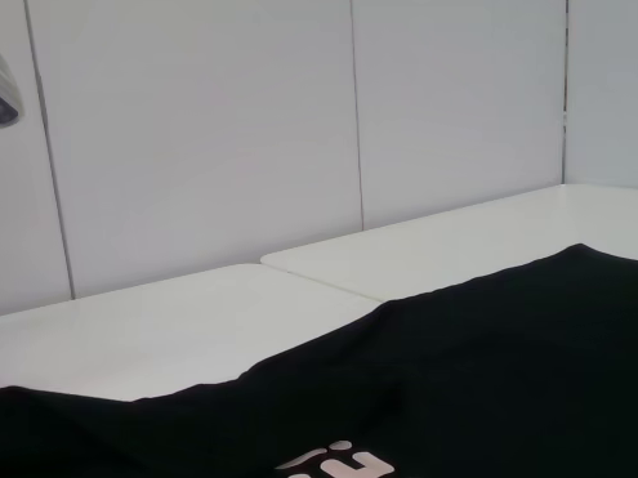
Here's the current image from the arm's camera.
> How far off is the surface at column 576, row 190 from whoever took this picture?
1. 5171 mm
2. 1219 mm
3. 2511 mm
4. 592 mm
2
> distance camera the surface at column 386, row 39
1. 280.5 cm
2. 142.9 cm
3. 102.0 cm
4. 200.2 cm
3
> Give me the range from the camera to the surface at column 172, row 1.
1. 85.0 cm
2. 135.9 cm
1
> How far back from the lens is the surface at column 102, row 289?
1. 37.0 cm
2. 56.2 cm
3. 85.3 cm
3
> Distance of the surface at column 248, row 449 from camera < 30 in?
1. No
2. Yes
2
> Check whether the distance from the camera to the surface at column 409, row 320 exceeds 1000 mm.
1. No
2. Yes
1
